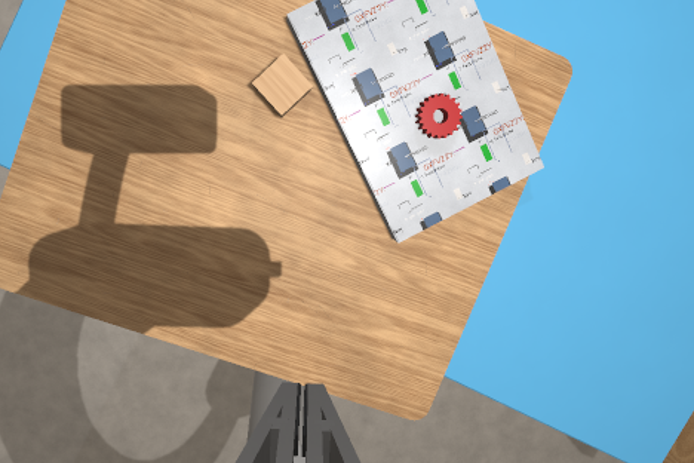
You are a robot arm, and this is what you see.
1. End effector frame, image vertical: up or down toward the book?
Up
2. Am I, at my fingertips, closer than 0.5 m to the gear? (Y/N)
Y
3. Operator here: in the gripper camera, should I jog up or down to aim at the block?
Up
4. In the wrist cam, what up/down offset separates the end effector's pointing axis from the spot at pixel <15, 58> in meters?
Up: 0.118 m
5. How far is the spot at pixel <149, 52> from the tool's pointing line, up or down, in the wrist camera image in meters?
Up: 0.124 m
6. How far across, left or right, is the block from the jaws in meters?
Left: 0.024 m
